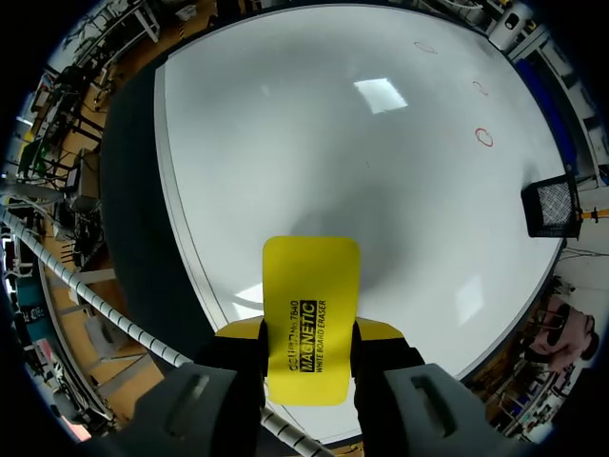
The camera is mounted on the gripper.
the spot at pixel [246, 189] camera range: 6.0 inches
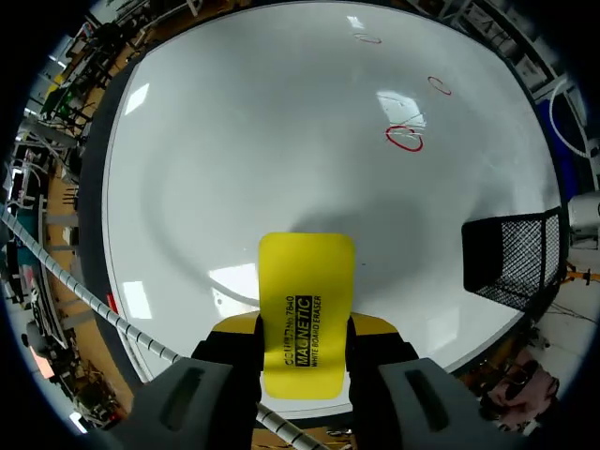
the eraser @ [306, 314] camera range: 3.5 inches
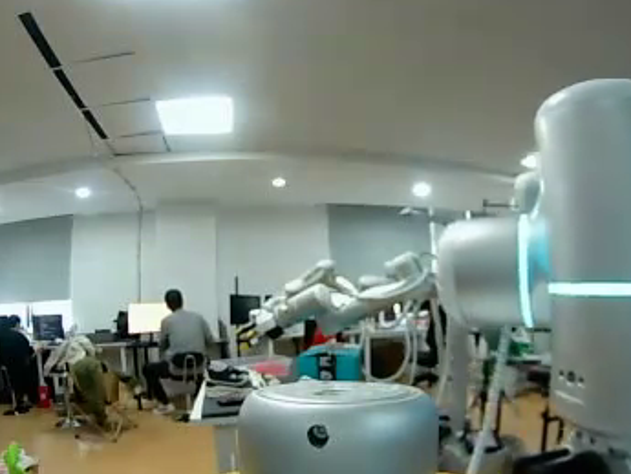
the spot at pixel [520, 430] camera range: 97.1 inches
